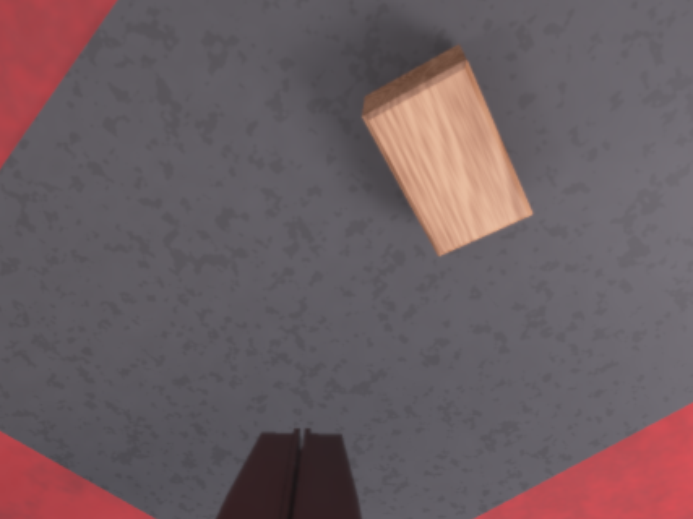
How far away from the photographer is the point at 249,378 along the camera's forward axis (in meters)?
0.24

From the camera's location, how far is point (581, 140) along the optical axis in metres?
0.18

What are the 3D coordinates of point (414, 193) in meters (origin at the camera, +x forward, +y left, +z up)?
(0.171, -0.020, 0.018)

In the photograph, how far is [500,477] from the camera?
25.9 cm

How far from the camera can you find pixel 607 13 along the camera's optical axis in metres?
0.17

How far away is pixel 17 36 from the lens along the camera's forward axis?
7.13 inches

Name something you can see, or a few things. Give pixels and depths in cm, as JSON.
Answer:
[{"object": "block", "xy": [447, 151], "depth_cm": 16.4}]

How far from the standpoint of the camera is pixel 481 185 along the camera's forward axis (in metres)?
0.17

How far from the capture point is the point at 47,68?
185 mm

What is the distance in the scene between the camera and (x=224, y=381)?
9.47 inches
